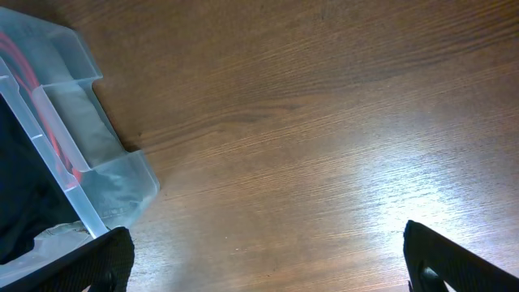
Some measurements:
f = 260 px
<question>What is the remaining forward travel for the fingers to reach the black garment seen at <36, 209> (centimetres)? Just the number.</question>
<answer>17.8</answer>
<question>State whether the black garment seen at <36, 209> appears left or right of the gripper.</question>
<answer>left</answer>
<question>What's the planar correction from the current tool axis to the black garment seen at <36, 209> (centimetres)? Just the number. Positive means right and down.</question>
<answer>[-26.6, 12.9]</answer>
